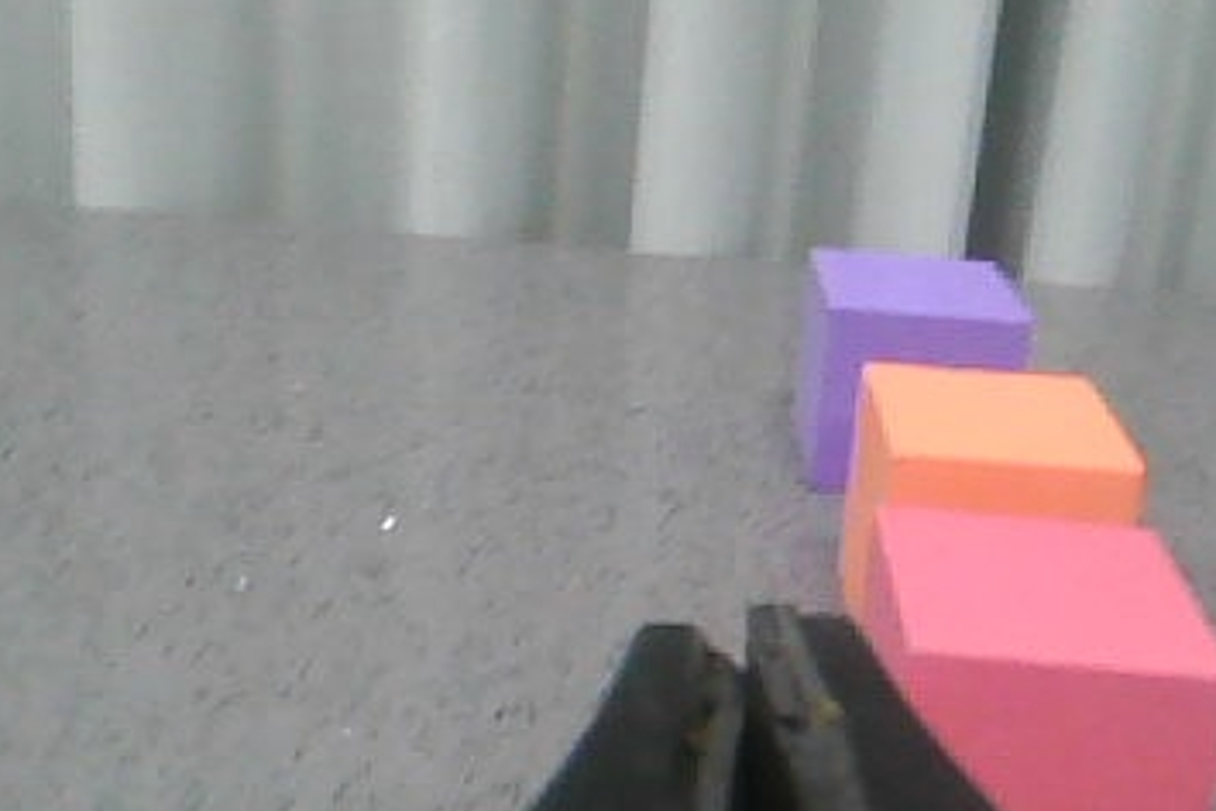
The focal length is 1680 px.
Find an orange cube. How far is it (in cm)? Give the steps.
Pixel: (977, 441)
Opposite edges: (850, 489), (1142, 489)
Span in the image = 1142 − 850 = 292 px
True span ≈ 7.4 cm
Depth = focal length × true span / span in the image = 1680 × 7.4 / 292 = 42.6 cm
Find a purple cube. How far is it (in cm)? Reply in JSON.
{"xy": [908, 307], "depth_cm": 49.5}
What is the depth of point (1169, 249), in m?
0.78
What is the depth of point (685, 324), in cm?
64.3
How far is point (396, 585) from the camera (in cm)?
43.0
